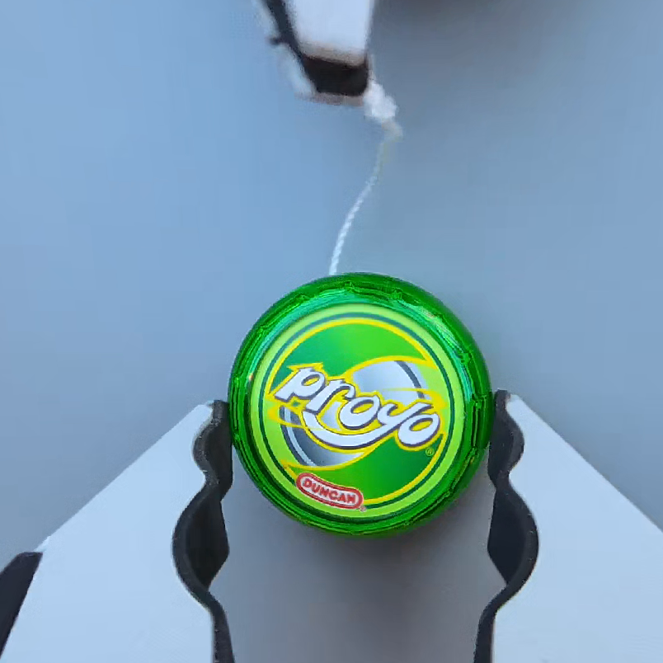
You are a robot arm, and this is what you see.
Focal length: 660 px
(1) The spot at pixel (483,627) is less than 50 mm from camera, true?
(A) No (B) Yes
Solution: A
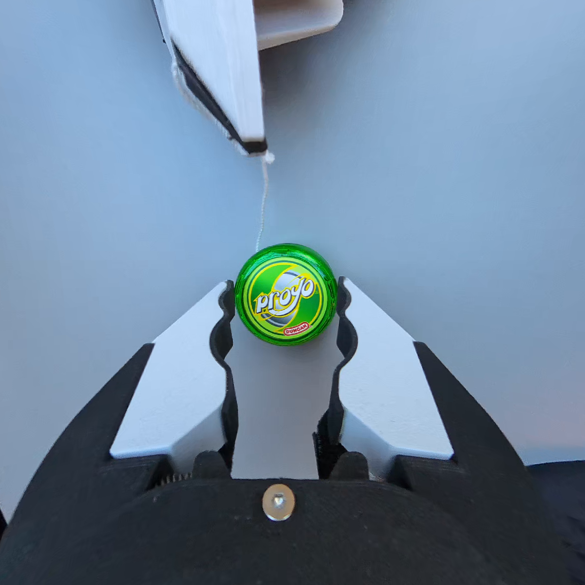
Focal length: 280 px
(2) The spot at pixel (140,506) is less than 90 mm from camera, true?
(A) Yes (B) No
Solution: A
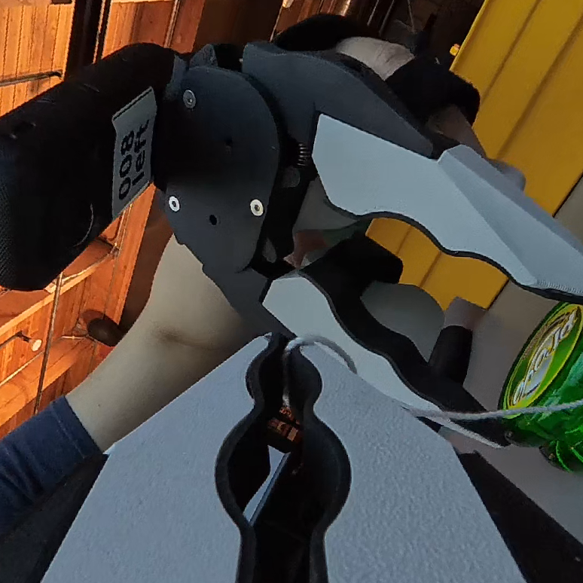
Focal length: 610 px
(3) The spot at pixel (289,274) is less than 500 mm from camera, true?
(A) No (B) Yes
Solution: B
